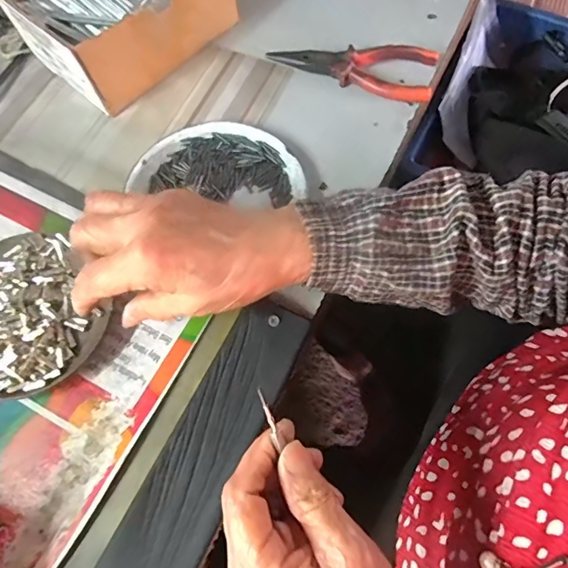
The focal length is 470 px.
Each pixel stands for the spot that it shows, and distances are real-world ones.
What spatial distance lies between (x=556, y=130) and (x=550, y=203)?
0.832 feet

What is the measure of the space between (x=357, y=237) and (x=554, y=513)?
180 mm

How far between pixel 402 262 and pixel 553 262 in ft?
0.32

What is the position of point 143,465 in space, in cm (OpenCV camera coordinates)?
(-8.7, 11.3, 30.2)

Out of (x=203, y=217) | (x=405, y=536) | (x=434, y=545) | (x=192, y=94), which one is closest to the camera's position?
(x=203, y=217)

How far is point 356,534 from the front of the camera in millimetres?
220

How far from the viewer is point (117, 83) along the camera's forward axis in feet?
1.27

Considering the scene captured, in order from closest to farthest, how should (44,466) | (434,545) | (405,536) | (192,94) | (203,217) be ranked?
(203,217) < (44,466) < (434,545) < (405,536) < (192,94)

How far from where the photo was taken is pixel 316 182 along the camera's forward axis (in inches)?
14.61

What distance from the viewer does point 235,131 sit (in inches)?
15.20

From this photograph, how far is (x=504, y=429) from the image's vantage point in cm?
31.6

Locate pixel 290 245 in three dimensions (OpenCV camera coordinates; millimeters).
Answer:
(4, -22, 267)

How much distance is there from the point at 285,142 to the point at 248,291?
0.17 m

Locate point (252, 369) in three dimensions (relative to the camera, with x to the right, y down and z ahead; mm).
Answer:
(-20, 55, 309)

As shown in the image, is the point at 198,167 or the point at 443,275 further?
the point at 198,167

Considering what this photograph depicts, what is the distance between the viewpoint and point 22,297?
323mm

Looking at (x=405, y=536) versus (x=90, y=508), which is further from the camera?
(x=405, y=536)

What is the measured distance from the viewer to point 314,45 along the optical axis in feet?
1.46

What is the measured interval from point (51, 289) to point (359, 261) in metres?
0.21

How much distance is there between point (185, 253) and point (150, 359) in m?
0.10

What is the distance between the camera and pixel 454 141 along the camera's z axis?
0.54 metres

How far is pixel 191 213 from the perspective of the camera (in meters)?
0.27
